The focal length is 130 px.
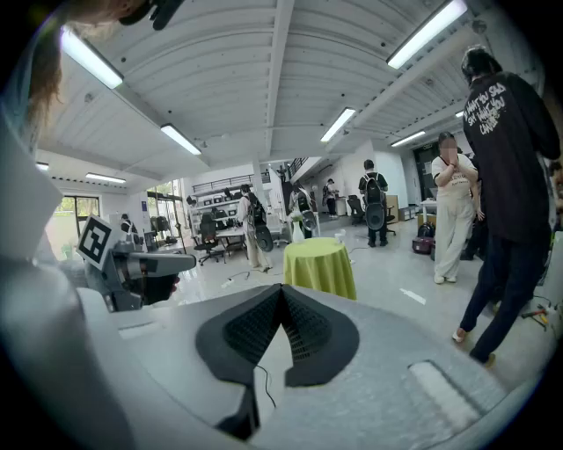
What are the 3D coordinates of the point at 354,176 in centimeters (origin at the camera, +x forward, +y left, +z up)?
(443.9, -265.8, 170.4)

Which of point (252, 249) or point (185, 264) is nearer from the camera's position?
point (185, 264)

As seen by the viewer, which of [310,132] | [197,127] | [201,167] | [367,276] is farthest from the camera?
[201,167]

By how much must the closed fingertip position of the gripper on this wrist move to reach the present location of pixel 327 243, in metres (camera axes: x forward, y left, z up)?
(0.964, -0.387, -0.128)

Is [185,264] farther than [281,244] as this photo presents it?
No

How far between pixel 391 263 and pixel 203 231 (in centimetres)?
395.9

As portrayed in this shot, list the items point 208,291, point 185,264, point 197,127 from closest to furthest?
point 185,264
point 208,291
point 197,127

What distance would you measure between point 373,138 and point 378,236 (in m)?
3.20

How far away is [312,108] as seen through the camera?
2086mm

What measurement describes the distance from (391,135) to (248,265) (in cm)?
554.9

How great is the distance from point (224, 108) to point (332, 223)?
4.19 metres

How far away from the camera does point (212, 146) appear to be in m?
2.86

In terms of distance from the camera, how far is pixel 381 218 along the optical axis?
6.784ft

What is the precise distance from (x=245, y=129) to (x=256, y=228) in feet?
7.02

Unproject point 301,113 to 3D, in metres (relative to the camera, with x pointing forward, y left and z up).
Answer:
(2.242, -0.386, 2.193)

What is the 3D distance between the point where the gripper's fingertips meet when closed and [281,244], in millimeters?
3482

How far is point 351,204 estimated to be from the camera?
403.3 cm

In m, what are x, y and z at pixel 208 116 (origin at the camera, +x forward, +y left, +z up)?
(1.809, 1.311, 1.875)

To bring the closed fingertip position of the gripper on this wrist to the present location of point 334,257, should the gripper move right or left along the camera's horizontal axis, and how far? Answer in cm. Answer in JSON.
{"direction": "right", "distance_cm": 36.4}

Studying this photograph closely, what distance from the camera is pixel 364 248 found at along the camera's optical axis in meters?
2.31

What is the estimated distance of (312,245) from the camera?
1.09 metres

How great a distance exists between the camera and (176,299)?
1.53 meters

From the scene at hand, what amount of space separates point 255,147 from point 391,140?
4504 mm

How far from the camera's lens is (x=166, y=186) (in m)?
5.44

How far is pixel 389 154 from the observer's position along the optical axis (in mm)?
3454

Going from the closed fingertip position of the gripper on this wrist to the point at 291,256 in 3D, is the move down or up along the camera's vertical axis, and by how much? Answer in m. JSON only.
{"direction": "down", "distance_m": 0.194}

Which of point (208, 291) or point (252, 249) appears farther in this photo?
point (252, 249)
